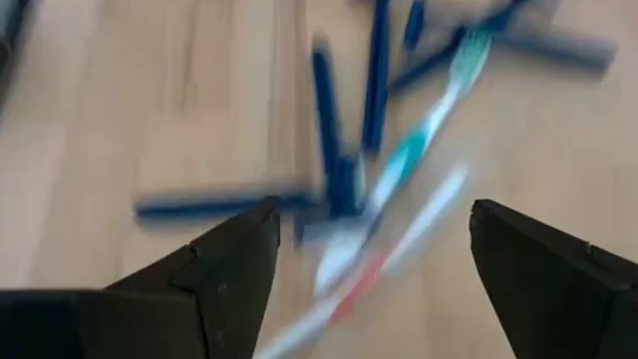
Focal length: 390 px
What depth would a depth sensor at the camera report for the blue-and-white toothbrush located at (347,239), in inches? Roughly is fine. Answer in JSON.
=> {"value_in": 7}
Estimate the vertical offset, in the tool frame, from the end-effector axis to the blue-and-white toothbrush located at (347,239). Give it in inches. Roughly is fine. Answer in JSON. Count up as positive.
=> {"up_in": -2}
